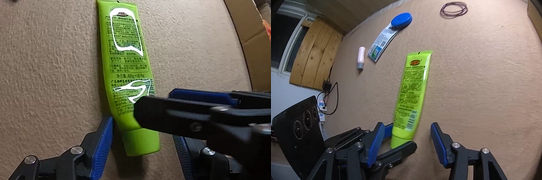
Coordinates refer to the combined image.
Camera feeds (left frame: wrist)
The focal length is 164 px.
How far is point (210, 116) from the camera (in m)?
0.06
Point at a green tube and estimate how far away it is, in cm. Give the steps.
Location: (125, 64)
Opposite edges: (104, 80), (151, 72)
Apparent size = √((151 - 104)² + (80 - 72)²) = 48 px
Physical size ≈ 4.0 cm
Depth = focal length × physical size / apparent size = 164 × 4.0 / 48 = 13.7 cm
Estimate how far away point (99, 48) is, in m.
0.14
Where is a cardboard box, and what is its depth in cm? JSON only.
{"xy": [253, 34], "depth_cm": 23.6}
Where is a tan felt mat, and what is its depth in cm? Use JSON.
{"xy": [10, 64], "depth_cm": 9.9}
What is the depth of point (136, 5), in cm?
17.0
